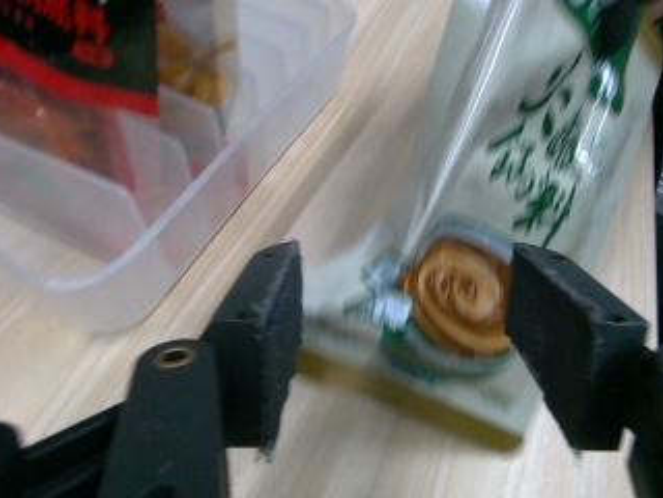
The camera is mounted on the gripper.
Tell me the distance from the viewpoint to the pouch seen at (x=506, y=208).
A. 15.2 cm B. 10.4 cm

A. 15.2 cm

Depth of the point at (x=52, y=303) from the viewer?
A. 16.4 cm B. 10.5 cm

A. 16.4 cm

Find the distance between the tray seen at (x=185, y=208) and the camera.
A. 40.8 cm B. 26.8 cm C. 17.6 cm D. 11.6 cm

C. 17.6 cm

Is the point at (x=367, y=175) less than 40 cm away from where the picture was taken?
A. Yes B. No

A. Yes

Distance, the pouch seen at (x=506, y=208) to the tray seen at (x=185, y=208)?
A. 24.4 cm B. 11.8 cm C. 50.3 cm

B. 11.8 cm

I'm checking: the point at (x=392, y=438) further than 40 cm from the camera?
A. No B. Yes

A. No

